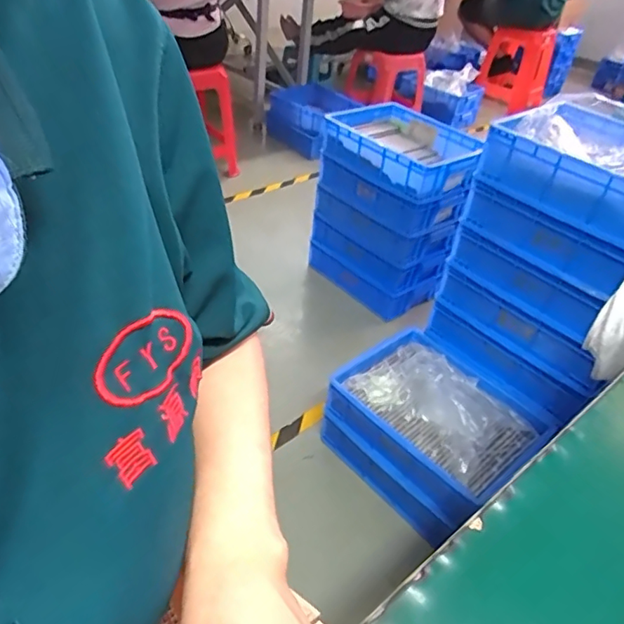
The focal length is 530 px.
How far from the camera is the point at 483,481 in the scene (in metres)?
0.997

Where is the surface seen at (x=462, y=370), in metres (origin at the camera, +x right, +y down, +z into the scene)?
(0.335, 0.130, 1.183)

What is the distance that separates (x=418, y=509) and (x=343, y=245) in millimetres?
818

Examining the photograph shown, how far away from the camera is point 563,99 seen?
107.5cm

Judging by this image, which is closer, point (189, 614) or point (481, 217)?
point (189, 614)

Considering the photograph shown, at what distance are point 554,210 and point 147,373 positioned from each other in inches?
35.95

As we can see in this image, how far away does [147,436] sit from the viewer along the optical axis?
0.199 meters

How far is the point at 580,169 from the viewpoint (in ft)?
2.892

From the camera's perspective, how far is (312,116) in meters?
2.328

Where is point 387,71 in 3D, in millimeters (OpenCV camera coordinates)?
(324, -1025, 2311)

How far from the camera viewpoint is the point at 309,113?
91.77 inches

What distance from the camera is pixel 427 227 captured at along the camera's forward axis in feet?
4.704

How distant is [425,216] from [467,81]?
5.102ft

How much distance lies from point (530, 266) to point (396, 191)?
1.565ft

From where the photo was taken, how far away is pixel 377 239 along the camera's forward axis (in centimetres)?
149.4

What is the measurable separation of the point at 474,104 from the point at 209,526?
2784 mm

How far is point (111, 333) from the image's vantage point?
0.189 meters

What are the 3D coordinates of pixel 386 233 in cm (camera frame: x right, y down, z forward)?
(20.2, -21.4, 146.1)

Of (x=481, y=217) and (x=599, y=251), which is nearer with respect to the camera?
(x=599, y=251)

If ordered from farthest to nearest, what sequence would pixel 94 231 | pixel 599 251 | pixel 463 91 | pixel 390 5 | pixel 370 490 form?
pixel 463 91
pixel 390 5
pixel 370 490
pixel 599 251
pixel 94 231

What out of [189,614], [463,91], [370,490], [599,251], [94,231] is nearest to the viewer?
[94,231]

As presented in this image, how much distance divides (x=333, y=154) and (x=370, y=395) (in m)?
0.725
